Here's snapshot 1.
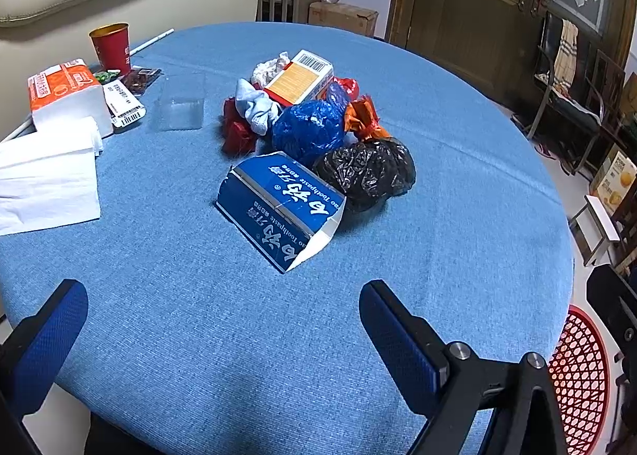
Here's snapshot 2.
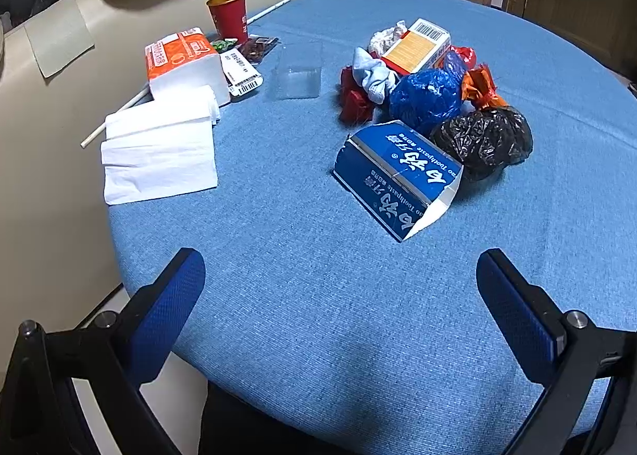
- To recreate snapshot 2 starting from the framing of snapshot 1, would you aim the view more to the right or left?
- left
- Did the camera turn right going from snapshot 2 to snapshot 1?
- yes
